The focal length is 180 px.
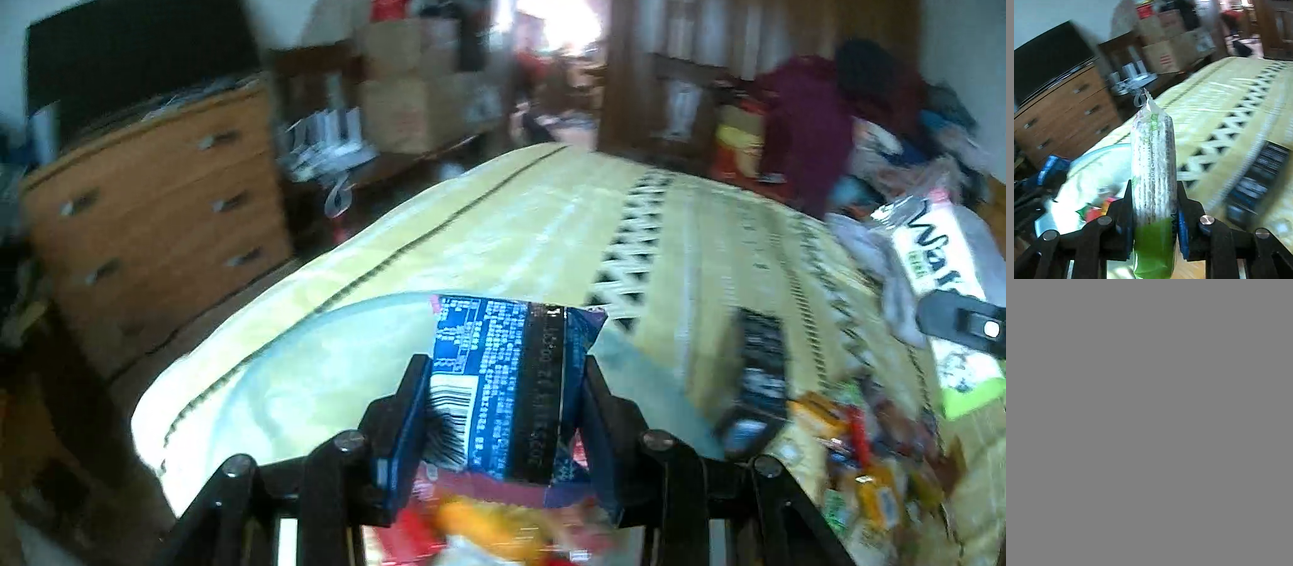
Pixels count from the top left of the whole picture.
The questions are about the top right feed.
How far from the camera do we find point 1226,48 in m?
2.387

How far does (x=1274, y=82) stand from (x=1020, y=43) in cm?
181.8

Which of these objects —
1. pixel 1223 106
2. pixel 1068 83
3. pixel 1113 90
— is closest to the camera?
pixel 1223 106

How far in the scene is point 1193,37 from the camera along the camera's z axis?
1.665 meters

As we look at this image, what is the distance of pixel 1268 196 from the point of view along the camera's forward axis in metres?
0.276

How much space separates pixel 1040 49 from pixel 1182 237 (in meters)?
1.573

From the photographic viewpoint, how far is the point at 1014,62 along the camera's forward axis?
39.71 inches

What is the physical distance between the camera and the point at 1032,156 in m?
1.055

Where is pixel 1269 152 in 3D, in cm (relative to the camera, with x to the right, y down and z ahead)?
(25.3, 2.9, 34.2)

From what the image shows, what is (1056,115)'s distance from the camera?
1105mm

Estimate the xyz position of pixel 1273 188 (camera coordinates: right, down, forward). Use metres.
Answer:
(0.228, 0.093, 0.283)

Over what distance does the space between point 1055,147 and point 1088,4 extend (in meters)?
1.356

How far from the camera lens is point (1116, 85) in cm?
146.7

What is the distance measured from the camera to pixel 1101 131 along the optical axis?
1348 millimetres

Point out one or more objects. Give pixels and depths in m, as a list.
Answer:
- tall cracker sleeve (1154, 179): 0.099 m
- black box (1259, 176): 0.307 m

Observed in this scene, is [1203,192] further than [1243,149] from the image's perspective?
No

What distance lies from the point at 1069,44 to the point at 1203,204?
1468 millimetres

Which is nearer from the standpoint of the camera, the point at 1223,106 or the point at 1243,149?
the point at 1243,149
